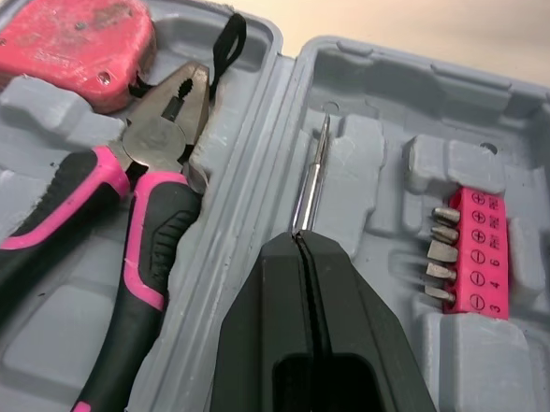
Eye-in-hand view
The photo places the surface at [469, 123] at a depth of 15.9 cm.
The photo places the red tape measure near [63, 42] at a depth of 14.8 cm.
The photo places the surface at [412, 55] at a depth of 15.6 cm.
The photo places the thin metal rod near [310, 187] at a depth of 13.1 cm.
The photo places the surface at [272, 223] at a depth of 12.3 cm.
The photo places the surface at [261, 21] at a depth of 15.9 cm.
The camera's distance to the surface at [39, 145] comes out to 13.7 cm.
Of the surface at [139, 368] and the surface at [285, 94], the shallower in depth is the surface at [139, 368].
